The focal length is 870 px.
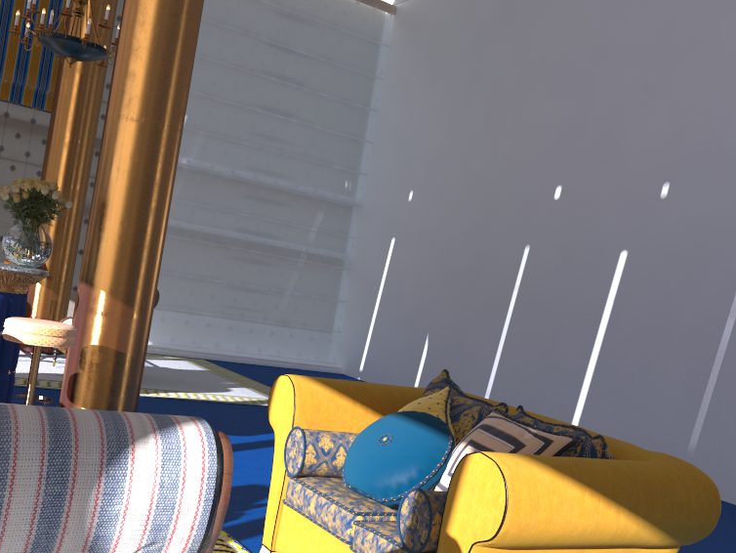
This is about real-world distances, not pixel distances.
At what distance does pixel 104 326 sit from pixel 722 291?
17.4 ft

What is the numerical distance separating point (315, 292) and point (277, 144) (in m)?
2.28

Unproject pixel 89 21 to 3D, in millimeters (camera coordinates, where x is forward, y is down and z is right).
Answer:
(8041, -2273, -2491)

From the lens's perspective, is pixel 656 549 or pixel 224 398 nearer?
pixel 656 549

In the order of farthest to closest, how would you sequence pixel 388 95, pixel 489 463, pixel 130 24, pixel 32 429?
pixel 388 95, pixel 130 24, pixel 489 463, pixel 32 429

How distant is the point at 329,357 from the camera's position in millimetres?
13514

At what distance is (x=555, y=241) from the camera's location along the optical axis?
9701 mm

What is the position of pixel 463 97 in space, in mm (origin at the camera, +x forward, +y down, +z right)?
(11734, -2407, 1285)

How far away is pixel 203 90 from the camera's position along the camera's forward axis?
12259 millimetres

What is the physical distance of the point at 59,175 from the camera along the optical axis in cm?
983

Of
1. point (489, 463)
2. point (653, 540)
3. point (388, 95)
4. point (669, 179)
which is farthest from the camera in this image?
point (388, 95)

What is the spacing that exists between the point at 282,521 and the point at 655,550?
160 centimetres

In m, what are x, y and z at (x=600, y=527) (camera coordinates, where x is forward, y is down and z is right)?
(2.67, 0.79, 0.74)

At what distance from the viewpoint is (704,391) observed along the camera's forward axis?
25.2 feet

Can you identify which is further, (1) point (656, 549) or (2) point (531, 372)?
(2) point (531, 372)

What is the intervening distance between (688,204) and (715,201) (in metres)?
0.30

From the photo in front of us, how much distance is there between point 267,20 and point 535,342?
20.5 ft

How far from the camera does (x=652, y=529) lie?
2.79 metres

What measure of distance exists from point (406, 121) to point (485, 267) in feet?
10.5

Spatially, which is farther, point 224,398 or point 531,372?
point 531,372

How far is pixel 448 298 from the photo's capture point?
1129 cm

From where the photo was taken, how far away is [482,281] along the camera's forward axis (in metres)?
10.7

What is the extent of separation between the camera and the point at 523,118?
34.6 ft
